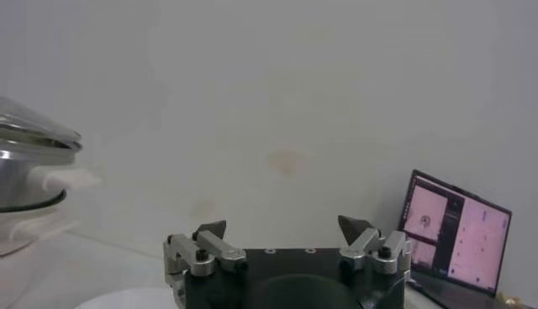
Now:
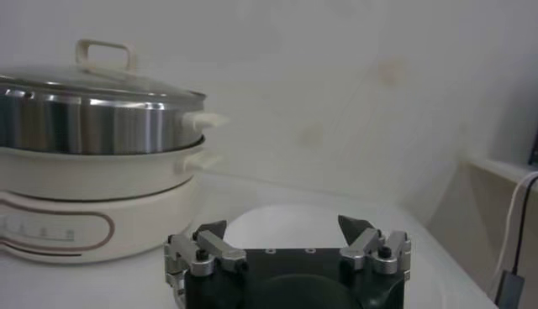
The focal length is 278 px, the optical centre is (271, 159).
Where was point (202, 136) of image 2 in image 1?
[60, 195]
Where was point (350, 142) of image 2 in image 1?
[242, 222]
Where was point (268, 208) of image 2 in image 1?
[129, 291]
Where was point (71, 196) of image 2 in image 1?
out of view
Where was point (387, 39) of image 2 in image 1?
[290, 133]
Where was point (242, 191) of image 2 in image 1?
[107, 262]
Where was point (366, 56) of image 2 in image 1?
[269, 144]
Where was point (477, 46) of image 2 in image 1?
[358, 157]
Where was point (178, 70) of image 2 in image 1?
[68, 108]
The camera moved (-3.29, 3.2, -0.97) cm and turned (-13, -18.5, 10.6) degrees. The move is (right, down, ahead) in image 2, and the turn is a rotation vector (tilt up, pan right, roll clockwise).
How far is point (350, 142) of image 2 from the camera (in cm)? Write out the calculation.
Match in image 1: (242, 222)
Lens distortion: small
Without the rotation = (242, 222) rotated by (13, 18.5, -10.6) degrees = (339, 154)
Parallax in y = 154 - 142 = 12 px
Pixels from centre = 154 - 159 = -5 px
Depth = (focal length × move down - pixels from centre × move ahead) / parallax = (278 × 3.2 - (-5) × (-0.97)) / 12 = (889.6 - 4.85) / 12 = 884.75 / 12 = 73.7 cm
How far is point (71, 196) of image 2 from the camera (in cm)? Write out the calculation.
Match in image 1: out of view, so can't triangulate
Estimated depth ≈ 31.2 cm
